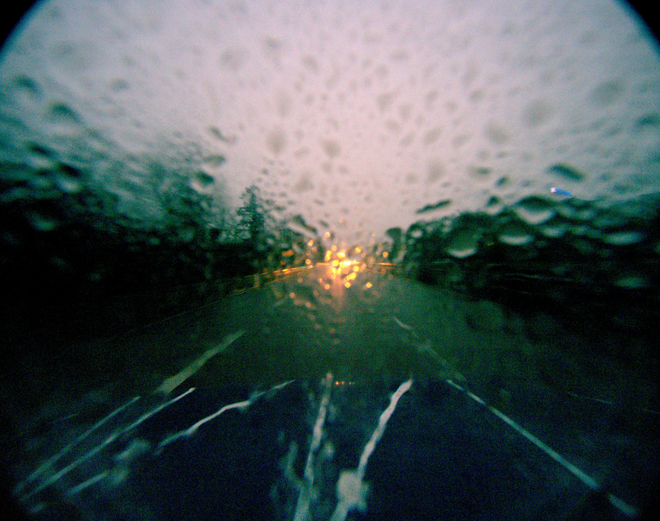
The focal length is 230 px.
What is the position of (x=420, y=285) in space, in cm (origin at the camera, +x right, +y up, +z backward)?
(569, -144, -1474)

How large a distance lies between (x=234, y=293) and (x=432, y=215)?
2610 inches

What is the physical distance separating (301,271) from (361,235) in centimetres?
3979

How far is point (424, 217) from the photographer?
70.1 metres

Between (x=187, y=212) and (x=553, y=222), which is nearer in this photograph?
(x=187, y=212)

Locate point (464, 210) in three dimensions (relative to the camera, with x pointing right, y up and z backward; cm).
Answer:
(3750, 1487, -6539)

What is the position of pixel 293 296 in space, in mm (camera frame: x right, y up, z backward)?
(-1842, -1651, -11377)

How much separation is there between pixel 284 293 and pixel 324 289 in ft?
7.72

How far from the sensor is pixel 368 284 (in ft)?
52.0

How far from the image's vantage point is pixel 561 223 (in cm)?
5278

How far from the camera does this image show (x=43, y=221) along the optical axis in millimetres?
13663

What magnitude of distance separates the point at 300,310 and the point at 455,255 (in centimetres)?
6143

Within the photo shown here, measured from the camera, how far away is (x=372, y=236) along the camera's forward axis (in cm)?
360

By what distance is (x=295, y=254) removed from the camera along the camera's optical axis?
69.3 m

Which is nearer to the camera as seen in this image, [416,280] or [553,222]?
[416,280]

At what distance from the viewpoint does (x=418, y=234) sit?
224 feet

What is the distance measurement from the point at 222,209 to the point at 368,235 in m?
25.4

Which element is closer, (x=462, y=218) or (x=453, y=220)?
(x=462, y=218)

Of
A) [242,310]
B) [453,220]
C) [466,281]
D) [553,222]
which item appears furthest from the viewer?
[453,220]

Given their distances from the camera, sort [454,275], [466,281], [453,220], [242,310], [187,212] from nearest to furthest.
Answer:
[242,310] < [466,281] < [454,275] < [187,212] < [453,220]

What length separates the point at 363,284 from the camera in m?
16.0

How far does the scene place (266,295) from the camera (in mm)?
12617

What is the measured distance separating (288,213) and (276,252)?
1964cm
